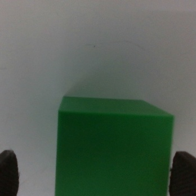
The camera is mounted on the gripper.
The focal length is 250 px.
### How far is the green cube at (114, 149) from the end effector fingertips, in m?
I estimate 0.014 metres.

